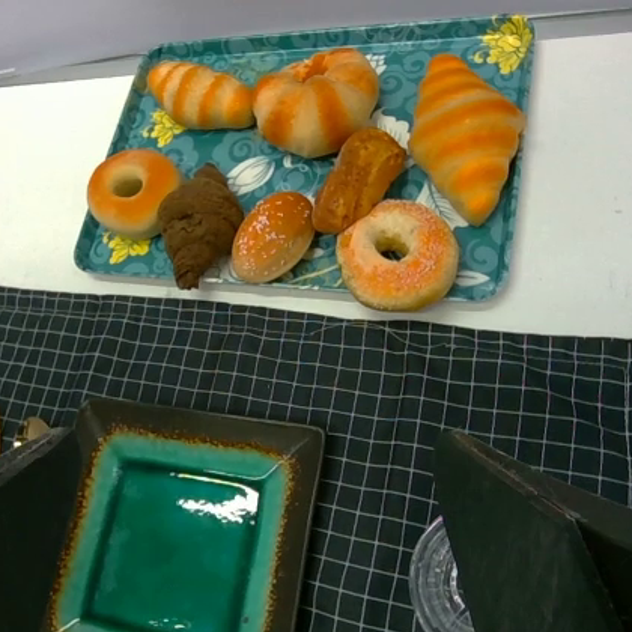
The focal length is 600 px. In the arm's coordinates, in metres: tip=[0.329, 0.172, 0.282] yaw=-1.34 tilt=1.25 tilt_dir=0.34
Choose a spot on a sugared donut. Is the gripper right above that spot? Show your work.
Sugared donut: pixel (405, 229)
Where the gripper would land: (385, 534)
Gap right in the picture ≈ 0.034 m
Gap up in the picture ≈ 0.207 m
Picture right, in the arm's axes = (cos(yaw), sin(yaw)) = (cos(-1.34), sin(-1.34)) = (0.229, -0.973)
Picture up, in the arm's axes = (-sin(yaw), cos(yaw)) = (0.973, 0.229)
Move = gap right · picture right + gap up · picture up = 0.034 · (0.229, -0.973) + 0.207 · (0.973, 0.229) = (0.209, 0.014) m
New position = tip + move = (0.329, 0.172) + (0.209, 0.014) = (0.538, 0.186) m
Length of the move = √(0.209² + 0.014²) = 0.209 m
Lined up (within 0.02 m)? 0.209 ≥ 0.02, so no
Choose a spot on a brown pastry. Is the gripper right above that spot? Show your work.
Brown pastry: pixel (372, 158)
Where the gripper would land: (385, 534)
Gap right in the picture ≈ 0.016 m (measured parallel to the ground, though from here the point appears left of the landing spot)
Gap up in the picture ≈ 0.268 m
Picture right, in the arm's axes = (cos(yaw), sin(yaw)) = (cos(-1.34), sin(-1.34)) = (0.229, -0.973)
Picture up, in the arm's axes = (-sin(yaw), cos(yaw)) = (0.973, 0.229)
Move = gap right · picture right + gap up · picture up = 0.016 · (0.229, -0.973) + 0.268 · (0.973, 0.229) = (0.264, 0.046) m
New position = tip + move = (0.329, 0.172) + (0.264, 0.046) = (0.593, 0.218) m
Length of the move = √(0.264² + 0.046²) = 0.268 m
Lined up (within 0.02 m)? 0.268 ≥ 0.02, so no
